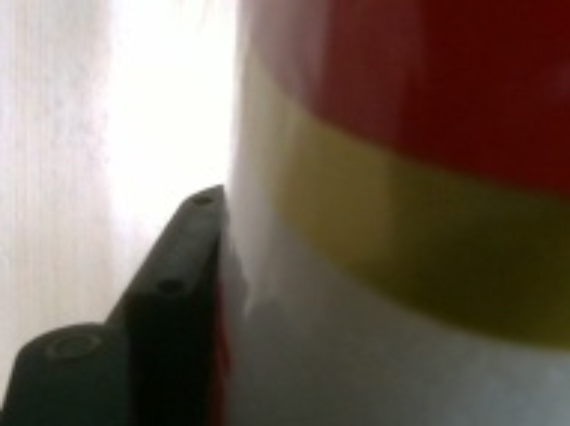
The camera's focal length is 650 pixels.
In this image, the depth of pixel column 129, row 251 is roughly 10.3 inches.
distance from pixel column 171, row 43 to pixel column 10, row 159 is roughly 3.8 inches
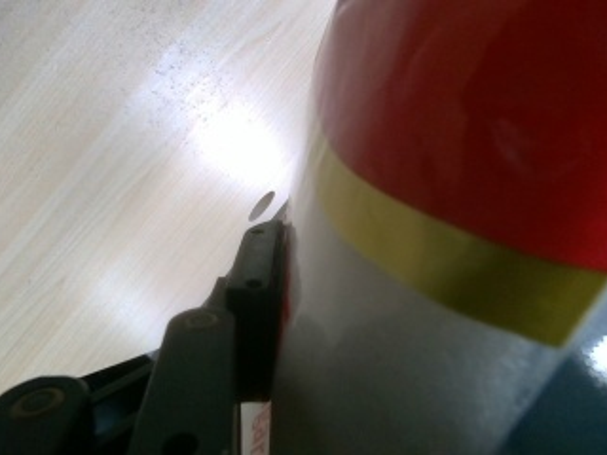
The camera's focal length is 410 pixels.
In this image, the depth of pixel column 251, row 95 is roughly 12.7 inches.
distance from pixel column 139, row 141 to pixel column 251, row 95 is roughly 4.1 inches
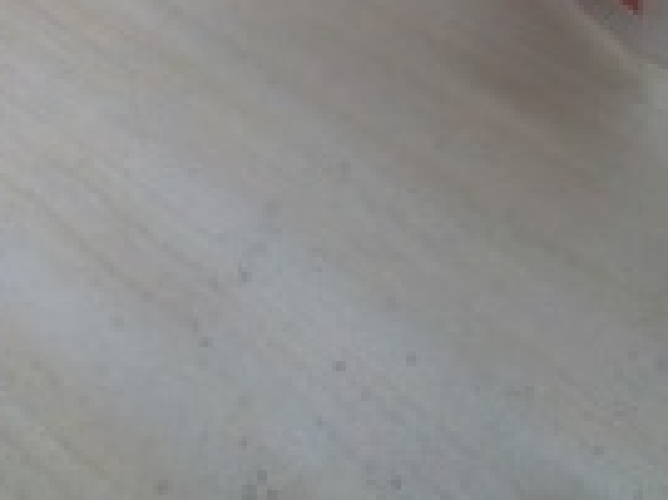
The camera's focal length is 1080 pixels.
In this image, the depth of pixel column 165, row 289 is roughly 5.8 inches.
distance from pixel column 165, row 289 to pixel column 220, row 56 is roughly 1.6 inches
